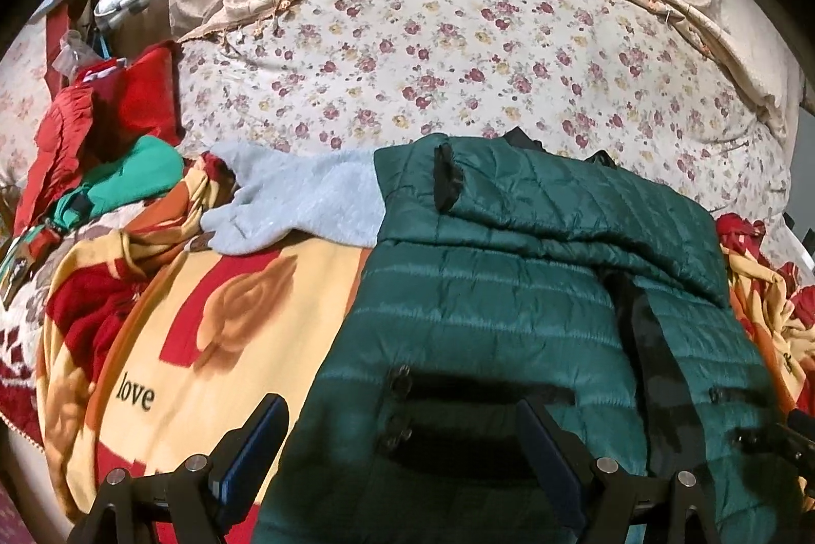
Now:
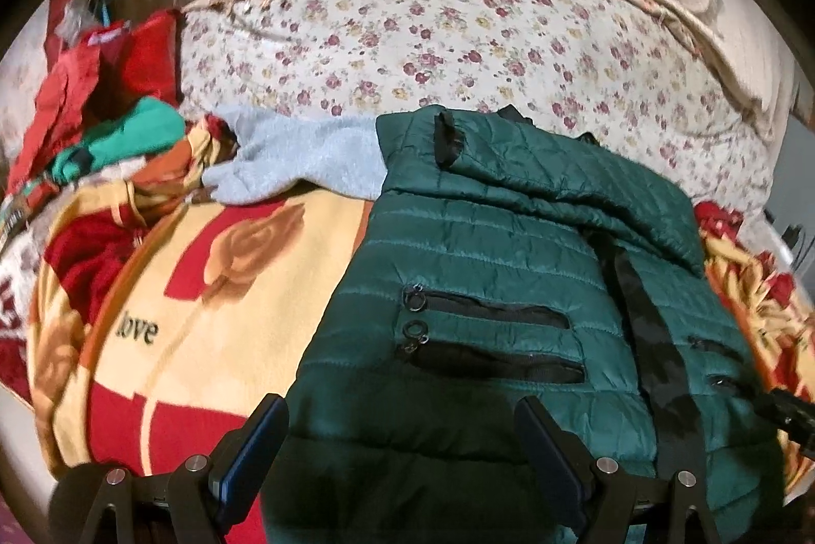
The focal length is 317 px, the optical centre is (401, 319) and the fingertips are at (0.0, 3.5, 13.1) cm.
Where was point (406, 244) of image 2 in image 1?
[396, 313]
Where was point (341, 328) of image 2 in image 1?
[322, 419]
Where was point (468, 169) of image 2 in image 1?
[469, 213]
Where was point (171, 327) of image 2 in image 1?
[166, 396]
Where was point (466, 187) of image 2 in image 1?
[468, 233]
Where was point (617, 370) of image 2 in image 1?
[624, 450]
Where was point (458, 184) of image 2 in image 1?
[459, 230]
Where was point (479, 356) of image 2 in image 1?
[468, 450]
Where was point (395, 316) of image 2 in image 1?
[379, 405]
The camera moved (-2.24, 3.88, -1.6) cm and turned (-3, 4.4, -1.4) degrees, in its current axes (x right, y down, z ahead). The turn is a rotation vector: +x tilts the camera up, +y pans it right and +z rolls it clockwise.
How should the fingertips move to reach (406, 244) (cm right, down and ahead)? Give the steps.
Same point in image 1: (396, 313)
Lens distortion: small
Corrected for the turn = (396, 313) rotated by (3, -4.4, 1.4) degrees = (372, 296)
Disparity in y = 296 - 244 = 52 px
Pixels from centre = 296 - 319 = -23 px
Depth = (focal length * move down - pixels from centre * move ahead) / disparity = (317 * 3.88 - (-23) * (-1.6)) / 52 = (1229.96 - 36.8) / 52 = 1193.16 / 52 = 22.9 cm
Right of the camera = (x - centre x) * depth / focal length = (406 - 401) * 22.9 / 317 = 0.4 cm
Down from the camera = (y - centre y) * depth / focal length = (244 - 319) * 22.9 / 317 = -5.4 cm
From the fingertips = (right, down, depth) - fingertips = (0.4, -5.4, 22.9) - (0.0, 3.5, 13.1) = (0.4, -8.9, 9.8) cm
If I closed now, would that point be between the fingertips? no
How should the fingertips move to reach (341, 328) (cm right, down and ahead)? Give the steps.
Same point in image 1: (322, 419)
Lens distortion: small
Corrected for the turn = (322, 419) rotated by (3, -4.4, 1.4) degrees = (295, 401)
Disparity in y = 401 - 328 = 73 px
Pixels from centre = 401 - 319 = 82 px
Depth = (focal length * move down - pixels from centre * move ahead) / disparity = (317 * 3.88 - 82 * (-1.6)) / 73 = (1229.96 - (-131.2)) / 73 = 1361.16 / 73 = 18.6 cm
Right of the camera = (x - centre x) * depth / focal length = (341 - 401) * 18.6 / 317 = -3.5 cm
Down from the camera = (y - centre y) * depth / focal length = (328 - 319) * 18.6 / 317 = 0.5 cm
From the fingertips = (right, down, depth) - fingertips = (-3.5, 0.5, 18.6) - (0.0, 3.5, 13.1) = (-3.5, -3.0, 5.5) cm
If I closed now, would that point be between the fingertips? no
